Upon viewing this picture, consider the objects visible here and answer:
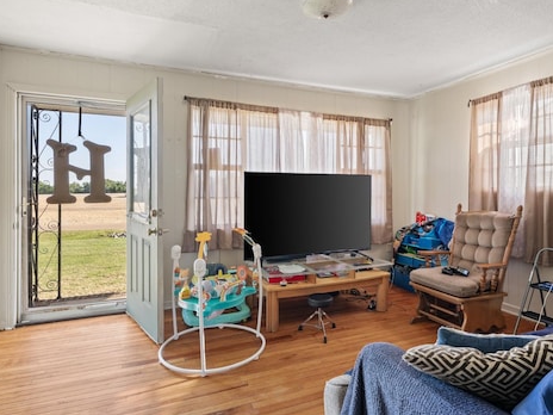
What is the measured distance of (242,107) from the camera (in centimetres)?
386

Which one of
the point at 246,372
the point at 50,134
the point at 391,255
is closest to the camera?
the point at 246,372

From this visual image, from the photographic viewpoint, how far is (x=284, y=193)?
3.52 metres

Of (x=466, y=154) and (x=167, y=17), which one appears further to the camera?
(x=466, y=154)

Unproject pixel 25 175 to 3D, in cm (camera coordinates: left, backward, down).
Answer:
(230, -338, -30)

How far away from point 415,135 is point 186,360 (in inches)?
152

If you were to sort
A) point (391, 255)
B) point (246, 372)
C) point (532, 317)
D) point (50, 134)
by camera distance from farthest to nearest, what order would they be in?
point (391, 255)
point (50, 134)
point (532, 317)
point (246, 372)

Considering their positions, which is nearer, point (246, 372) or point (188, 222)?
point (246, 372)

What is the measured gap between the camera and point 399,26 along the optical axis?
8.51 ft

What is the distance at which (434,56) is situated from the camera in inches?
126

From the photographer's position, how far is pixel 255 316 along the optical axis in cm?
345

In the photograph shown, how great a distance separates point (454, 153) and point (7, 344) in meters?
4.67

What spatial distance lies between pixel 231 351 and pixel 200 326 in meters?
0.45

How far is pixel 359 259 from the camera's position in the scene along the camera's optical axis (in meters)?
3.75

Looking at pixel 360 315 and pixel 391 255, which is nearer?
pixel 360 315

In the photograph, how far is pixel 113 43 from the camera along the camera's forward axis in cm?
306

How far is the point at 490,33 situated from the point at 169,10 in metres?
2.49

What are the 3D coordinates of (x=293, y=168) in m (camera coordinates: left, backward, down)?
(-0.21, -4.10, -0.46)

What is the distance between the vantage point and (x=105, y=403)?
6.96 ft

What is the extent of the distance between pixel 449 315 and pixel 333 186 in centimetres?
165

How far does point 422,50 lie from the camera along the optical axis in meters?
3.06

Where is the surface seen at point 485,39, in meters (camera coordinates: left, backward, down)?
(-1.77, -2.79, -1.41)

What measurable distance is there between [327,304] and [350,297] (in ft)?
2.92
